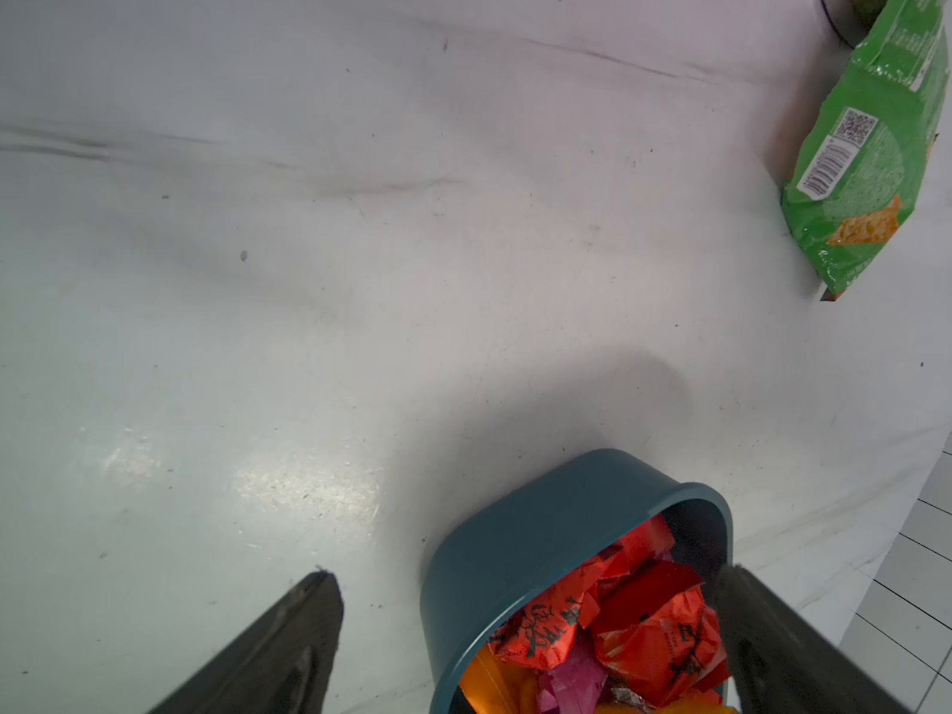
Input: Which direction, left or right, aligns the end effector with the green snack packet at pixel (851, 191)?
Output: right
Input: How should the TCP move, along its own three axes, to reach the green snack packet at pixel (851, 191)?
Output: You'd move 189 millimeters right, 65 millimeters up and 170 millimeters forward.
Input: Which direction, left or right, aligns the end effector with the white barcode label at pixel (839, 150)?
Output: right
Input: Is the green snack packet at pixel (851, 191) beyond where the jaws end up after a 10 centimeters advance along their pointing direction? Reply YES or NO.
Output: YES.
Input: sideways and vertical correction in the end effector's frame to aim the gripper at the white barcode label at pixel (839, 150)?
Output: Move 177 millimeters right and 84 millimeters up.
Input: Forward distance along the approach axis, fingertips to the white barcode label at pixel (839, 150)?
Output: About 172 millimeters along the axis.
